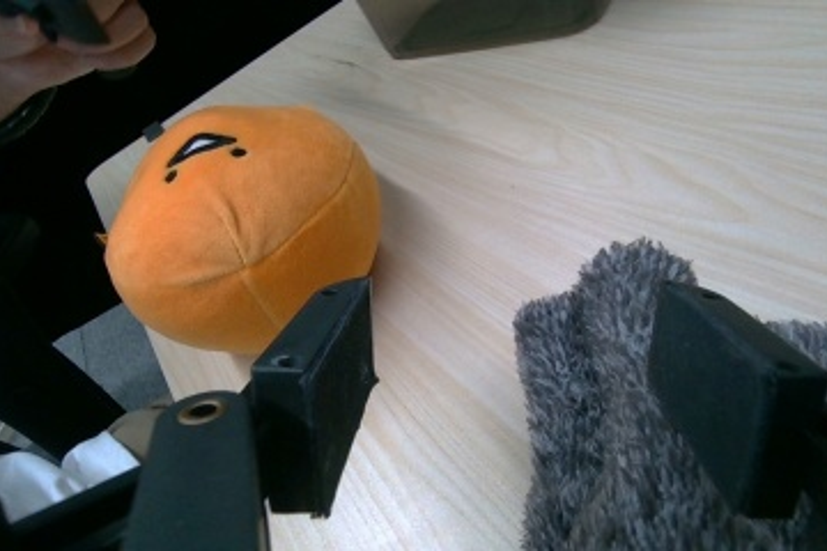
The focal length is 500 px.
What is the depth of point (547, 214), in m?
0.251
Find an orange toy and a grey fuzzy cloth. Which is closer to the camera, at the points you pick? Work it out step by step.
Orange toy: pixel (246, 226), depth ≈ 19.3 cm
Grey fuzzy cloth: pixel (623, 494), depth ≈ 11.7 cm
Comparison: 11.7 < 19.3
Answer: grey fuzzy cloth
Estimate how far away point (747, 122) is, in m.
0.244
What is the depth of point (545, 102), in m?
0.319
